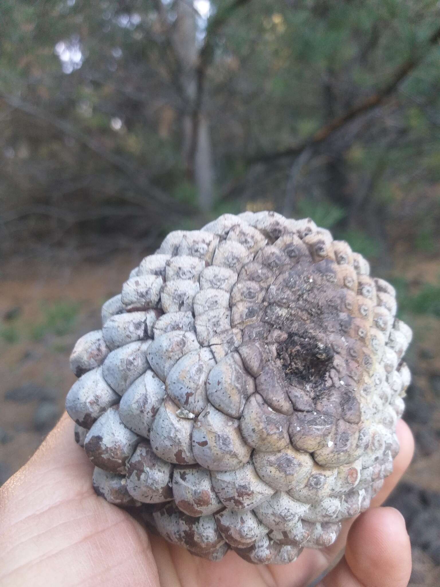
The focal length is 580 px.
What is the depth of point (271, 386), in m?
0.153
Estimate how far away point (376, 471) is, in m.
0.165
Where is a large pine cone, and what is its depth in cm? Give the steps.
Location: (245, 388)
Opposite edges: (167, 538), (326, 230)
Apparent size = √((326 − 167)² + (538 − 230)²) = 347 px
Actual size ≈ 9.5 cm
Depth = focal length × actual size / apparent size = 580 × 9.5 / 347 = 15.9 cm
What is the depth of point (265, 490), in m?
0.151
